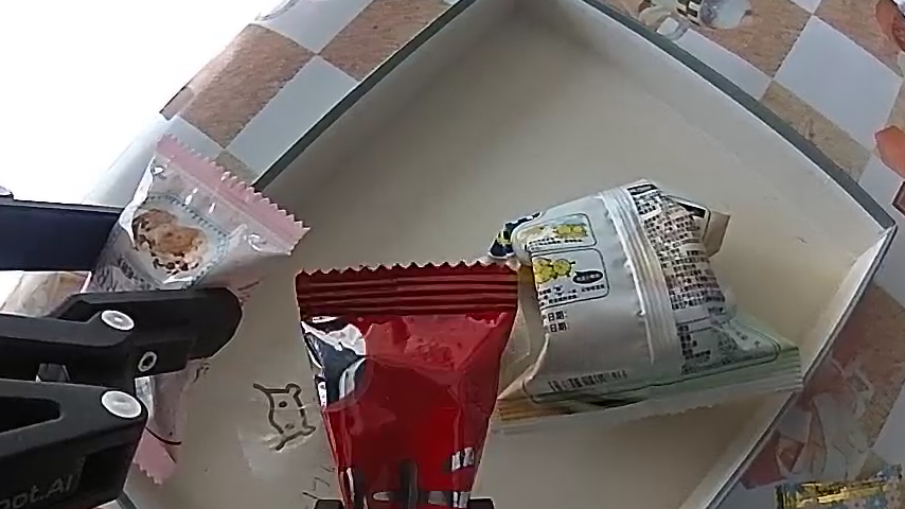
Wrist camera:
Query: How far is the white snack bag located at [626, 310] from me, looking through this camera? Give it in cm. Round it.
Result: Approximately 19 centimeters
